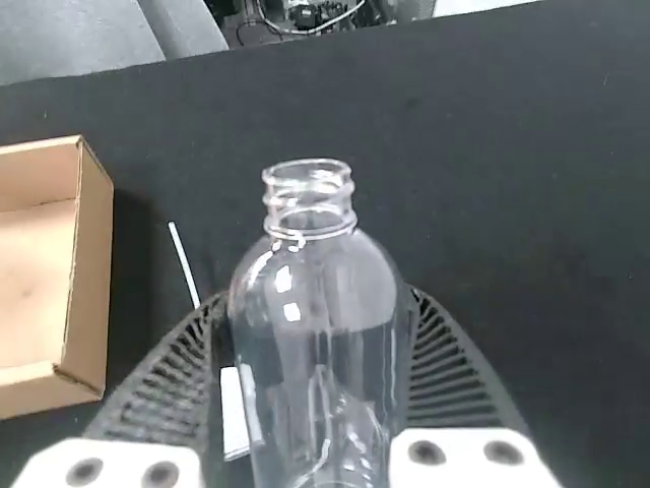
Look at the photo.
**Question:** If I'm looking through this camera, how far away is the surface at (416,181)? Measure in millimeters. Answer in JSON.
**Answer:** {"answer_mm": 313}

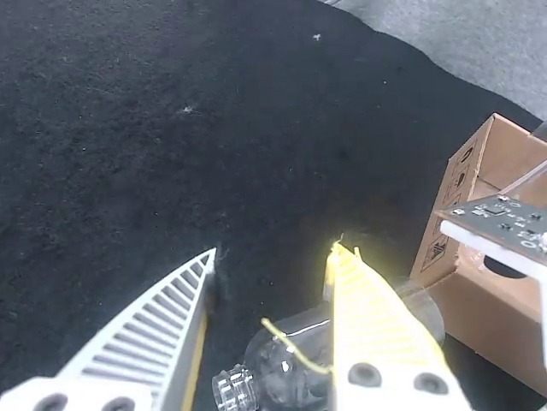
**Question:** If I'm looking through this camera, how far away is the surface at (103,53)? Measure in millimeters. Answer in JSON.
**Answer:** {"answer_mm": 285}

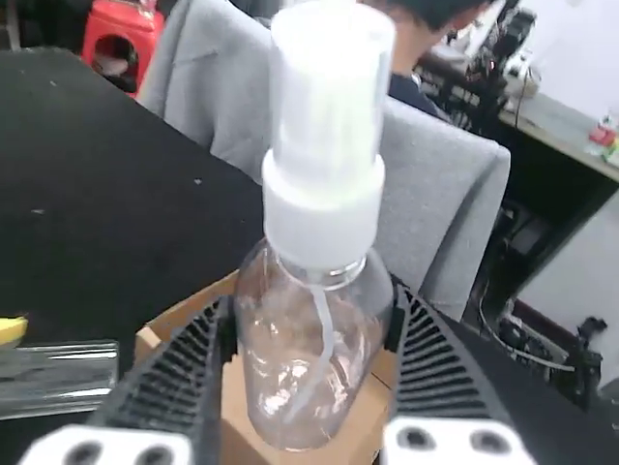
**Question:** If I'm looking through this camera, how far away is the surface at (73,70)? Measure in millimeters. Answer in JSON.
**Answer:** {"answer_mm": 569}

